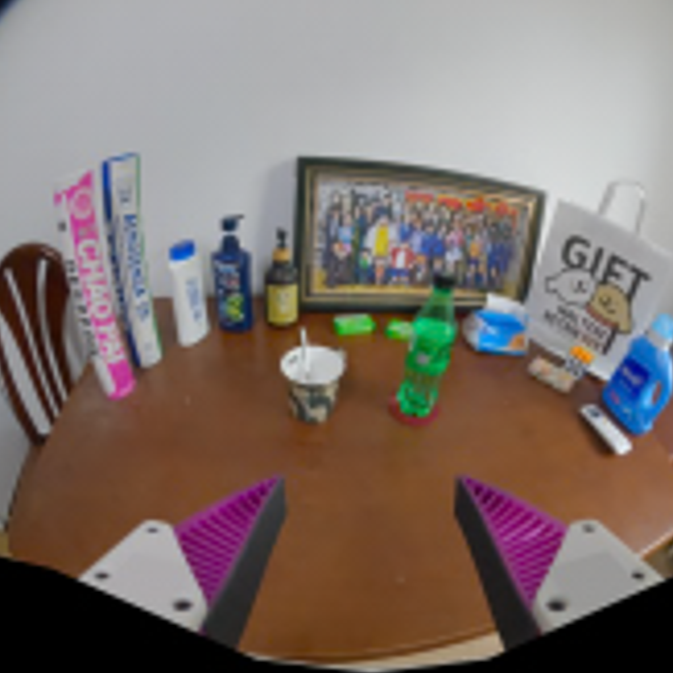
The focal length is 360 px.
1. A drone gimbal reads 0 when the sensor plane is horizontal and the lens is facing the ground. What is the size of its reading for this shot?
56 degrees
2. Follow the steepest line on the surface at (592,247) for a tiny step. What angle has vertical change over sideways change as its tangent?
88 degrees
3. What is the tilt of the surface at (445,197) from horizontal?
82 degrees
